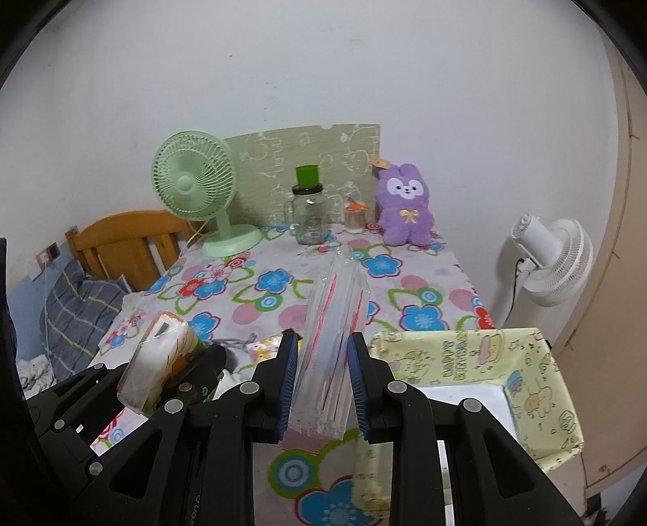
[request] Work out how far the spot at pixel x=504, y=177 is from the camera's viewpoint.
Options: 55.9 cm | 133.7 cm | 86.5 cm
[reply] 55.9 cm
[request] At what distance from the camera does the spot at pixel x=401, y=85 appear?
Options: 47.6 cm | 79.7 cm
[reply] 47.6 cm
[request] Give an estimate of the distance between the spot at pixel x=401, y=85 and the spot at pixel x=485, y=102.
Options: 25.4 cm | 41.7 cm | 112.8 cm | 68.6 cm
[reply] 25.4 cm
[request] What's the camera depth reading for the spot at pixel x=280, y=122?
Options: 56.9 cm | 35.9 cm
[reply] 56.9 cm
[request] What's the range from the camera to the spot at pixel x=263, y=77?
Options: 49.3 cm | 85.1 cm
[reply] 49.3 cm
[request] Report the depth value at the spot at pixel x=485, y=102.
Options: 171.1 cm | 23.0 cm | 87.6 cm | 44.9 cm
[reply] 44.9 cm
